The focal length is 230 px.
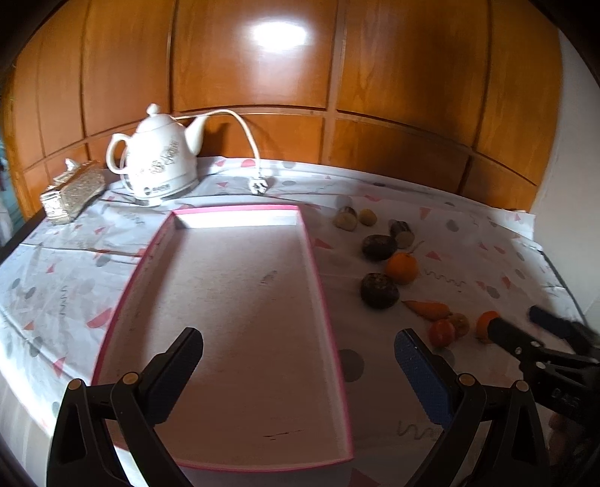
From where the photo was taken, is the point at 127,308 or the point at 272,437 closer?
the point at 272,437

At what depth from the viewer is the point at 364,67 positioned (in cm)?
34.3

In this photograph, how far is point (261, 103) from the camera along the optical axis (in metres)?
0.414

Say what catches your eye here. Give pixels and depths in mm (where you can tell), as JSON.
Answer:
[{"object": "white kettle", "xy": [158, 161], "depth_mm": 332}, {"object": "glittery tissue box", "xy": [73, 193]}, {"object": "shallow pink-rimmed tray", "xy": [244, 281], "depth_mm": 237}]

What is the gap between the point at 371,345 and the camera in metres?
0.193

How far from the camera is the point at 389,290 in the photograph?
0.224 m

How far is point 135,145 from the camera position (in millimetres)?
310

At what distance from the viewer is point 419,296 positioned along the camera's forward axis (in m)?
0.249

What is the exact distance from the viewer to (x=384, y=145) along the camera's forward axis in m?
0.460

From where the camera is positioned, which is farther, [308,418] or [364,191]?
[364,191]

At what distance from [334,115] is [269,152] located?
0.569 feet

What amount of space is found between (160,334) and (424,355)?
0.204 meters

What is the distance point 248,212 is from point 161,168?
20.7 cm

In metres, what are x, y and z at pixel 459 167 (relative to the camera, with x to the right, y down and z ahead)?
(0.425, -0.243, 0.458)

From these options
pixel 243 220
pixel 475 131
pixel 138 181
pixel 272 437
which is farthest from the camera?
pixel 475 131

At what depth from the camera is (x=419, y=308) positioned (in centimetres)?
22.5

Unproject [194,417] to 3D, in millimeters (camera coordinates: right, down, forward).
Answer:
(-76, 116, 127)

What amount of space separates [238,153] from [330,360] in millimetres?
497
